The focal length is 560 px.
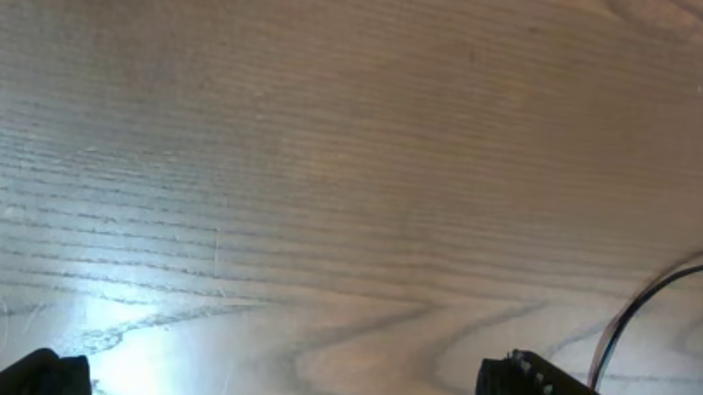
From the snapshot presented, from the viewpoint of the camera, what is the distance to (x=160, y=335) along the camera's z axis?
0.272m

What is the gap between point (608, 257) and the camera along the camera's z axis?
40.0 cm

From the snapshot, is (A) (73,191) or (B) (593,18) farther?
(B) (593,18)

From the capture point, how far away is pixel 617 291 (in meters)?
0.417

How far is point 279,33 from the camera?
0.814 ft

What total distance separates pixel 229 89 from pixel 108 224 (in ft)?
0.268

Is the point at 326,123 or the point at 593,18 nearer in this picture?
the point at 326,123

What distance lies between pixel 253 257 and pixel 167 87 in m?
0.095

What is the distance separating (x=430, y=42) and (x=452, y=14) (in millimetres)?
18

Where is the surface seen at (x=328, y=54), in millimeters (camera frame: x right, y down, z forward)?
(-11, -67, 262)

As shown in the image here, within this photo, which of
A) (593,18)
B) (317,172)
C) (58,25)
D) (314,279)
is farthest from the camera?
(593,18)

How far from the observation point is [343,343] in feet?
1.067

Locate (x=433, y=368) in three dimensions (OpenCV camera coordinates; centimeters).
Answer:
(5.0, 10.7, 36.3)

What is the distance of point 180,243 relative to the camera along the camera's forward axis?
0.261 meters

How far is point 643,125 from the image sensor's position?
37.1cm

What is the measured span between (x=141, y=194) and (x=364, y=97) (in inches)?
4.57

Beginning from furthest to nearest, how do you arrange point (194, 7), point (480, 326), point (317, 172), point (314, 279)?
point (480, 326), point (314, 279), point (317, 172), point (194, 7)

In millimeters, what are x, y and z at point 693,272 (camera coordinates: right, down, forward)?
(252, 56, 449)

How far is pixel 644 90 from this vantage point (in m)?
0.361

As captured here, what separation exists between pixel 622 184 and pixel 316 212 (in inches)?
8.40

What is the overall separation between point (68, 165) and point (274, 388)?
168 millimetres

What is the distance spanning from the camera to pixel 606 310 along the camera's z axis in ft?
1.376

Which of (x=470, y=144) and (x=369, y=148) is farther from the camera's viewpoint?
(x=470, y=144)
